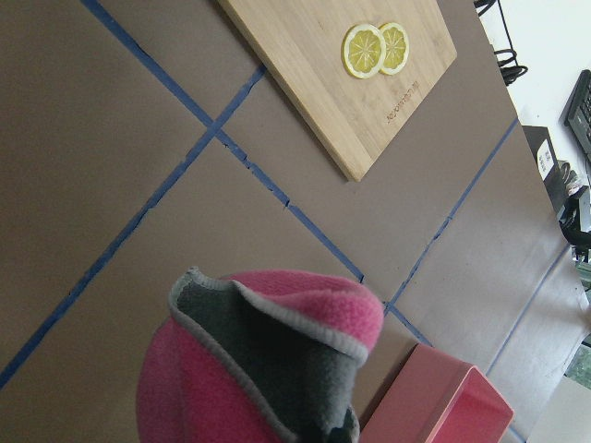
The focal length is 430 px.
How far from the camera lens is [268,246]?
50.8 centimetres

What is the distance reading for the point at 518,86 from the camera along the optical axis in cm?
89.7

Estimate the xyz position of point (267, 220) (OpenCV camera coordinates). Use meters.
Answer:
(-0.033, -0.005, 0.499)

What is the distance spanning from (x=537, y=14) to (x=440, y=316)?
65.3 cm

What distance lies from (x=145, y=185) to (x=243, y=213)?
0.11 metres

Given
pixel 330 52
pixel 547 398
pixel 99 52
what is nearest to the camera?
pixel 99 52

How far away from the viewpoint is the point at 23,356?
1.258ft

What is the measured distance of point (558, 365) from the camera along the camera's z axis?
3.731 feet

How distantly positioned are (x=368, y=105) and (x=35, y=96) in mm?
352

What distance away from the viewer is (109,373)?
43.3 centimetres

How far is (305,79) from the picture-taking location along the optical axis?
0.47 m

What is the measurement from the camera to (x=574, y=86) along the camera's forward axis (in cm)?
103.2

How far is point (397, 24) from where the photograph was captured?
0.52 m

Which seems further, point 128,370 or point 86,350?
point 128,370

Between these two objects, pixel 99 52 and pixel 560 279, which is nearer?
pixel 99 52

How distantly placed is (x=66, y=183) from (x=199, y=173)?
0.401 ft

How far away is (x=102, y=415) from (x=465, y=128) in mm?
621

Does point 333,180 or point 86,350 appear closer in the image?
point 86,350

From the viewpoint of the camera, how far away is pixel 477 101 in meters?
0.67

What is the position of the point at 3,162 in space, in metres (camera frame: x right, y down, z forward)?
(-0.233, -0.049, 0.341)

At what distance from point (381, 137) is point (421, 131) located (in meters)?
0.09

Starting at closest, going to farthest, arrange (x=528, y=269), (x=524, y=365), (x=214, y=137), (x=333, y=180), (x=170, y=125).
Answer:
(x=170, y=125), (x=214, y=137), (x=333, y=180), (x=528, y=269), (x=524, y=365)

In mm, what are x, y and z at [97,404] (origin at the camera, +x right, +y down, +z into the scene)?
(-201, 183, 434)
